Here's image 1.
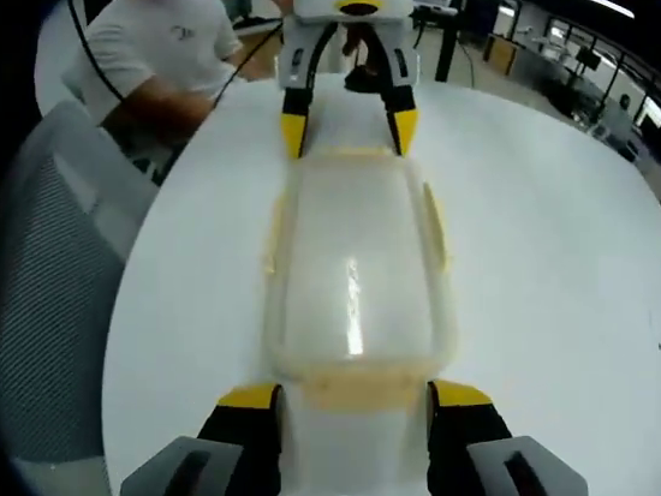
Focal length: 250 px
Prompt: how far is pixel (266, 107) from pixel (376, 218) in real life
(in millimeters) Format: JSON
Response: {"value_mm": 238}

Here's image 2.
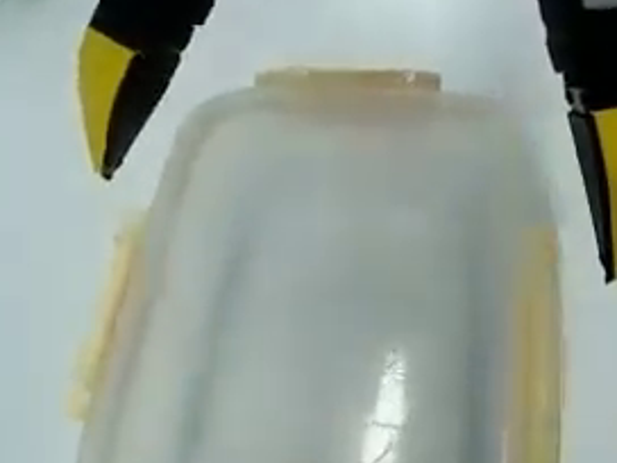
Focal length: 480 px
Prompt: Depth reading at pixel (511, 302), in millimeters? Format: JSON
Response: {"value_mm": 178}

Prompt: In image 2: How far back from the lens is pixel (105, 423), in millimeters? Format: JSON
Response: {"value_mm": 177}

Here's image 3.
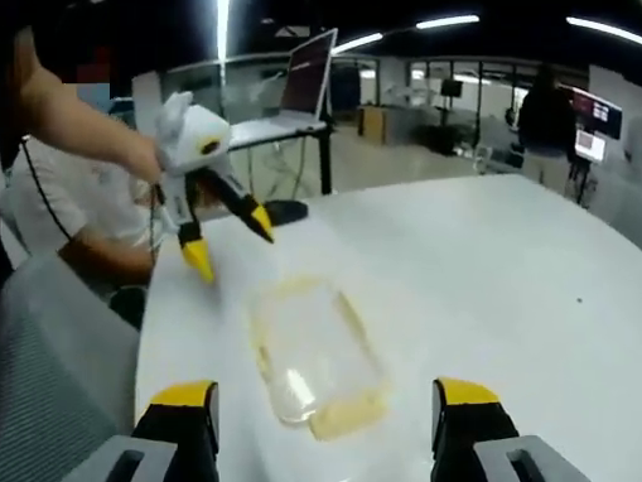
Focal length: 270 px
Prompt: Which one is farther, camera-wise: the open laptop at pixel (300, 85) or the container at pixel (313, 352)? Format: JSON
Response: {"value": "open laptop"}

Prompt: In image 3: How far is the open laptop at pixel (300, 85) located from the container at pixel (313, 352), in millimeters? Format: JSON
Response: {"value_mm": 672}

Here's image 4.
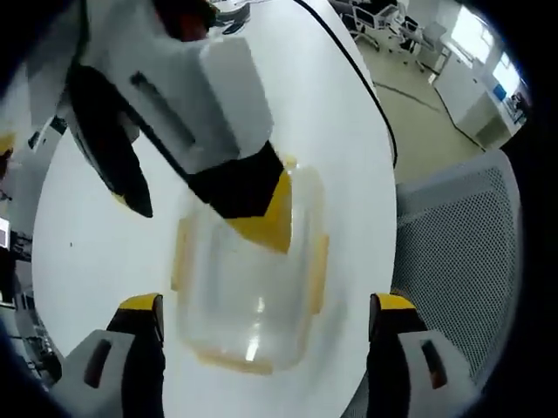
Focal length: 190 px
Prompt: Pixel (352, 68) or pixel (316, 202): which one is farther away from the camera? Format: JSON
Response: {"value": "pixel (352, 68)"}

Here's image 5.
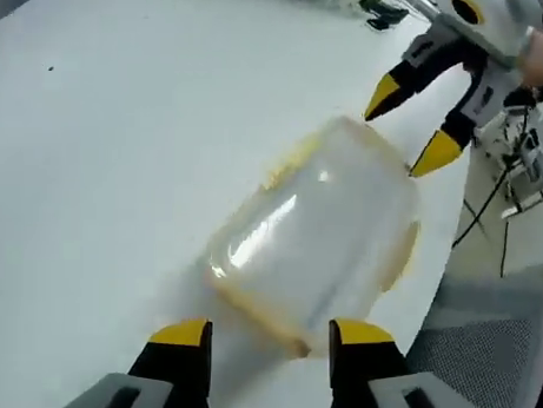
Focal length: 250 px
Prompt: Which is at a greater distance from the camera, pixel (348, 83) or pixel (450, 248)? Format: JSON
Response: {"value": "pixel (348, 83)"}

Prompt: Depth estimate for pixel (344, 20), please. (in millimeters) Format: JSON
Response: {"value_mm": 460}

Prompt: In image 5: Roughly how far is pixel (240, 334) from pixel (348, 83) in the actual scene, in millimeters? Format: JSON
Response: {"value_mm": 367}

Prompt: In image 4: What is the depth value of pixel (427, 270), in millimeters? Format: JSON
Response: {"value_mm": 164}

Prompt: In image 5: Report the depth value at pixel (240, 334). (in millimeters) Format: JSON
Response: {"value_mm": 184}

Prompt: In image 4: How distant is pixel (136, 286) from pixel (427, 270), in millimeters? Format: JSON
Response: {"value_mm": 392}

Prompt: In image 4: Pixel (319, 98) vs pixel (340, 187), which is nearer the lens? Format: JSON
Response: {"value": "pixel (340, 187)"}

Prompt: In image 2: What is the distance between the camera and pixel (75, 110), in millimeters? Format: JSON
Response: {"value_mm": 308}

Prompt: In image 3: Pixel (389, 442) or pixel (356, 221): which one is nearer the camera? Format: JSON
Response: {"value": "pixel (389, 442)"}

